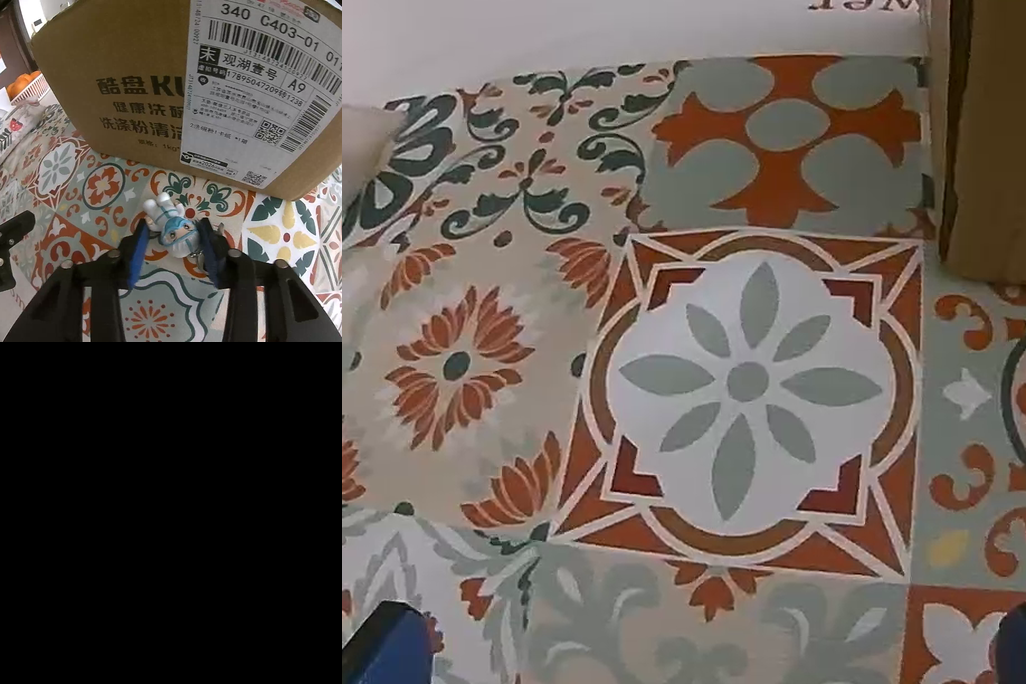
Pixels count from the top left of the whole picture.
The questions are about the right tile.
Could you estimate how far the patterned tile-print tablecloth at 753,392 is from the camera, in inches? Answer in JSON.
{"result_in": 7.1}
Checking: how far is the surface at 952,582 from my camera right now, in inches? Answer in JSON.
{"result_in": 5.6}
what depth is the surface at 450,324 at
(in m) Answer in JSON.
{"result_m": 0.218}
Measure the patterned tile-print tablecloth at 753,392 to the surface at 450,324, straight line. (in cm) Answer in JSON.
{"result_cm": 10.4}
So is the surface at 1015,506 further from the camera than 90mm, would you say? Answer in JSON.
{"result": true}
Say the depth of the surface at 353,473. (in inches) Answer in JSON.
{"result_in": 7.8}
